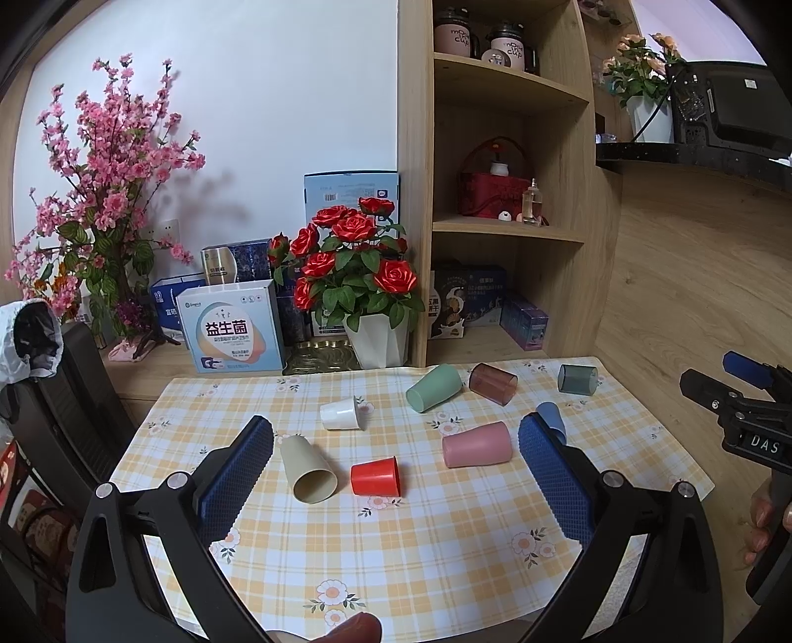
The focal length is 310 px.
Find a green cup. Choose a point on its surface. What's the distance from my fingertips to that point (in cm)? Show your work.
Where the fingertips would meet: pixel (393, 408), depth ≈ 13.1 cm
Green cup: pixel (434, 387), depth ≈ 59.2 cm
Forward = object depth - fingertip depth = 59.2 - 13.1 = 46.1 cm
Right of the fingertips ≈ 8.1 cm
Down from the fingertips ≈ 8.1 cm
Total distance = √(forward² + right² + down²) = √(46.1² + 8.1² + 8.1²) = 47.5 cm
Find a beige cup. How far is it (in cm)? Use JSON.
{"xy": [307, 470], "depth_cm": 37.6}
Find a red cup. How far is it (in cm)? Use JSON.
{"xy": [375, 476], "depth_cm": 39.3}
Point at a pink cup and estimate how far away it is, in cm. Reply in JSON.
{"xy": [476, 444], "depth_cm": 44.4}
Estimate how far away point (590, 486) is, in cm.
6.4
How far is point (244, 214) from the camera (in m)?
0.85
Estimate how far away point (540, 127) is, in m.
0.70
